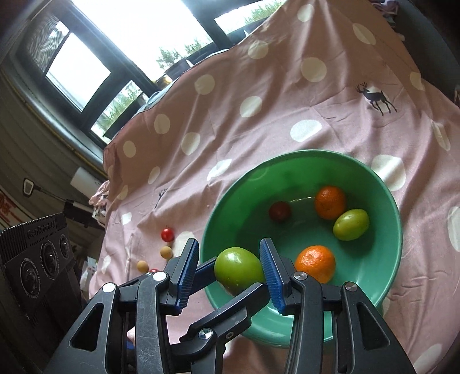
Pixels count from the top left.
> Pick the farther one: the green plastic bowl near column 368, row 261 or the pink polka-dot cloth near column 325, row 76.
the pink polka-dot cloth
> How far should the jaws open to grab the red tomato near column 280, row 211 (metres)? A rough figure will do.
about 0.03 m
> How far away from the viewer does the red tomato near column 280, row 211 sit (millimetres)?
about 232 mm
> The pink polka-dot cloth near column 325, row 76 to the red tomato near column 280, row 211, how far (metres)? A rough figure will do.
about 0.35 m
